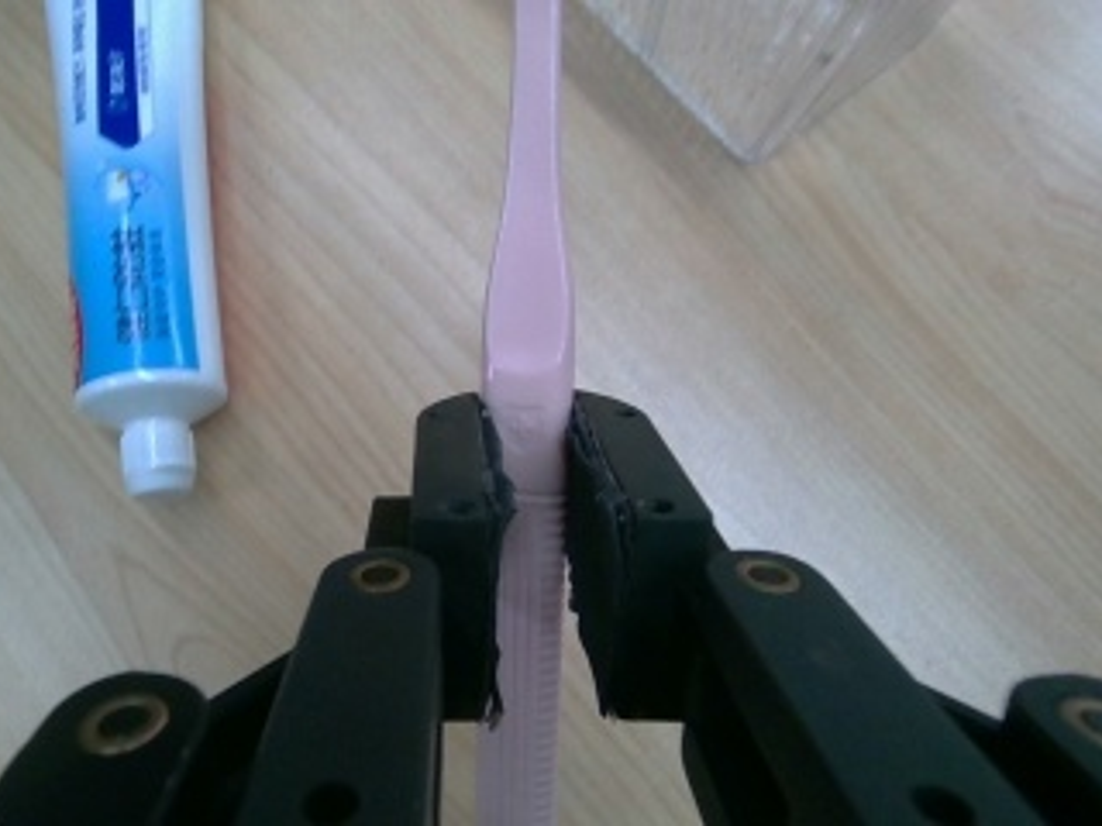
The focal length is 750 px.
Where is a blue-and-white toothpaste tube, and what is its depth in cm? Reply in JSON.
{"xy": [125, 43], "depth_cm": 20.9}
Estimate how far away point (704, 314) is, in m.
0.21
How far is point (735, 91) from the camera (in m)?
0.20
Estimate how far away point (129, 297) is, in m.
0.19
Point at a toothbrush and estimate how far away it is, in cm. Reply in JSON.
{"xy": [528, 287], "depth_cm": 10.1}
